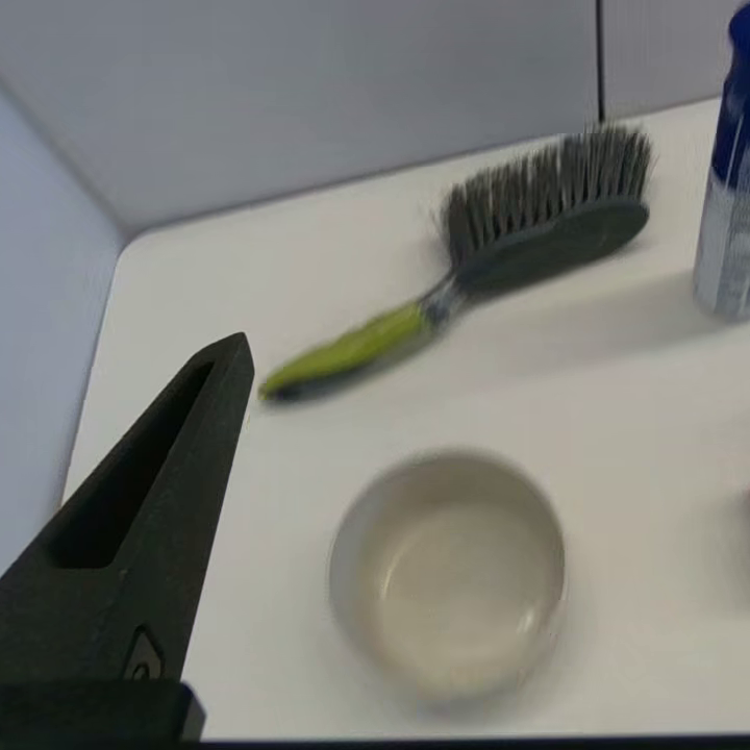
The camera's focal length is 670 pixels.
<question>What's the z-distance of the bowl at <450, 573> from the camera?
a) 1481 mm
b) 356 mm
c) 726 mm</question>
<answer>b) 356 mm</answer>
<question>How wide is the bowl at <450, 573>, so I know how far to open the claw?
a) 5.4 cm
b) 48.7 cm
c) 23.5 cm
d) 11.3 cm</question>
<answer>d) 11.3 cm</answer>
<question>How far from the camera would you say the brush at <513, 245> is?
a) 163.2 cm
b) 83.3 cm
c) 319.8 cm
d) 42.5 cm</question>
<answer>d) 42.5 cm</answer>
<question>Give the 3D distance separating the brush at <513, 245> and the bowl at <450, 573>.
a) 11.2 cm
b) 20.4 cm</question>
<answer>b) 20.4 cm</answer>
